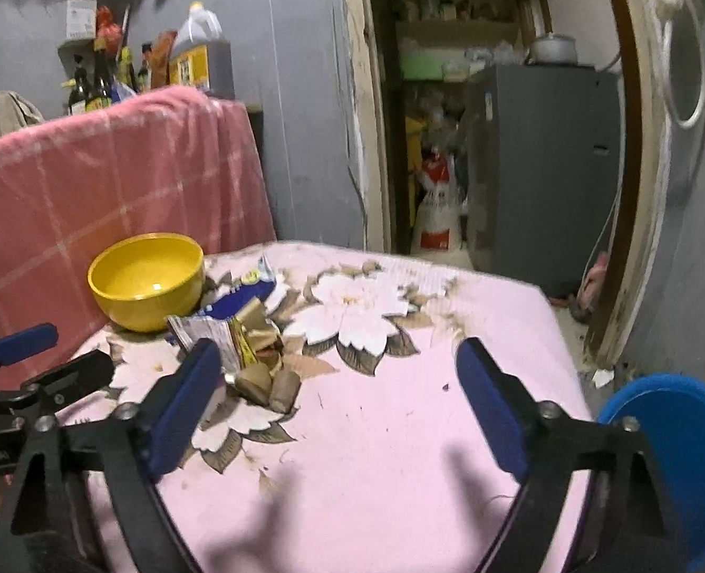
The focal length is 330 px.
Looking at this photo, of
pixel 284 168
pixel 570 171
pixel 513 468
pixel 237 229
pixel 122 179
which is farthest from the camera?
pixel 570 171

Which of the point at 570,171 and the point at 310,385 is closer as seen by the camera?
the point at 310,385

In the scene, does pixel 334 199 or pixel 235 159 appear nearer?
pixel 235 159

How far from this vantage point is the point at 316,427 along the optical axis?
199mm

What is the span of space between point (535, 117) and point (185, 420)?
109.6cm

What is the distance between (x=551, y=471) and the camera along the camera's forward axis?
5.4 cm

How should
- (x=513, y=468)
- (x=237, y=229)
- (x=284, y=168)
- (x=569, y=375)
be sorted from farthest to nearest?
(x=284, y=168), (x=237, y=229), (x=569, y=375), (x=513, y=468)

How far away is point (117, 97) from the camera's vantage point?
1.549 feet

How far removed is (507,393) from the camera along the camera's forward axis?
0.082m

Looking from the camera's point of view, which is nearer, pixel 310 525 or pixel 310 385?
pixel 310 525

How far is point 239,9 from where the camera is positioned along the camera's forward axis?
50.0 cm

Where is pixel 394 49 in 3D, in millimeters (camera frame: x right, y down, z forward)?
(212, -1074, 1186)

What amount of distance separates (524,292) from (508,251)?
0.833 metres

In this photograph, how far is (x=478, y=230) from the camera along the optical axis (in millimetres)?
1274

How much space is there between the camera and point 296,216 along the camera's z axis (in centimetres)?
73.1

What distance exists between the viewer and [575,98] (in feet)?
2.379

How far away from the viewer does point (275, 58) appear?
1.827ft

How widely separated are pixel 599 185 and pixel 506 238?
411 millimetres

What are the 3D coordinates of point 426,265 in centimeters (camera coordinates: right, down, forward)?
(8.0, -2.2, 34.6)

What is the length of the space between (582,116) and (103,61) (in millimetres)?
1376

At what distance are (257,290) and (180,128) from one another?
28.1 centimetres

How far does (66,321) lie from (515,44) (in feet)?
7.288

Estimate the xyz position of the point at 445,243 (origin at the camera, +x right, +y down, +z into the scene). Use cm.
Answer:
(47.4, -21.1, 158.5)
